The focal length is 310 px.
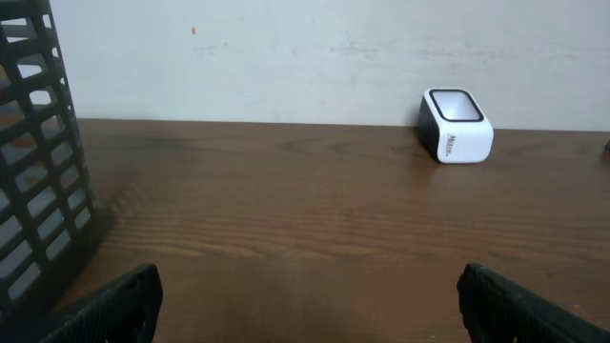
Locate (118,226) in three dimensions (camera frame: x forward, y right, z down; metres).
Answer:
(0.354, -0.217, 0.062)

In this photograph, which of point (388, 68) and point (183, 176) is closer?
point (183, 176)

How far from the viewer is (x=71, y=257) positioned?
0.907 feet

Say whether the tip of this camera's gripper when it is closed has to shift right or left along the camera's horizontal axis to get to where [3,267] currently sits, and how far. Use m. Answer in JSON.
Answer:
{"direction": "left", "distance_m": 0.200}

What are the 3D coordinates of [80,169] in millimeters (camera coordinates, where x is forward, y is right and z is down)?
(274, -202, -3)

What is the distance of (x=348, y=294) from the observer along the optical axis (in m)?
0.285

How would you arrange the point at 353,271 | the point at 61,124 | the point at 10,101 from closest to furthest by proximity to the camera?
the point at 10,101 < the point at 61,124 < the point at 353,271

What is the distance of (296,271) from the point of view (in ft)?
1.002

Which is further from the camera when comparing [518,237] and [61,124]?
[518,237]

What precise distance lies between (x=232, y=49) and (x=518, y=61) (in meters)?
0.514

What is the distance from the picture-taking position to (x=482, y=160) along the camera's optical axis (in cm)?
49.2

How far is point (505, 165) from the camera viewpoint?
19.40 inches

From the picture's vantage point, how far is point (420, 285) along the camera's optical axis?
29.5cm

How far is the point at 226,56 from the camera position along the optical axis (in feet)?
1.795

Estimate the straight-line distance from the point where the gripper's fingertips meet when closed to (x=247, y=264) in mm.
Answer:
231

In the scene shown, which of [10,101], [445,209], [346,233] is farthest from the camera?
[445,209]

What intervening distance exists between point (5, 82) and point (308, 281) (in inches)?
10.69

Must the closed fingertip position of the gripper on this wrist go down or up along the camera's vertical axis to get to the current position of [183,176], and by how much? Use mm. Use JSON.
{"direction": "up", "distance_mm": 28}

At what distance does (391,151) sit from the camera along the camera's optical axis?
521mm

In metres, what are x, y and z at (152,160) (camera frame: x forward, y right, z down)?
(0.480, -0.240, -0.019)

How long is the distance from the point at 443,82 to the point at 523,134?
19.3 cm

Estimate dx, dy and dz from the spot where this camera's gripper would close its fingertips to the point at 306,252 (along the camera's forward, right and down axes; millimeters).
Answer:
(233, 0, 50)

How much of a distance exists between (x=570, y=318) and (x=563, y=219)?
0.420m

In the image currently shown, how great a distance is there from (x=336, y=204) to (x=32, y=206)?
0.295 m

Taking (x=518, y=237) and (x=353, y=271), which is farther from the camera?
(x=518, y=237)

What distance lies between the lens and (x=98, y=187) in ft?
1.364

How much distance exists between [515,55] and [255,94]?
473mm
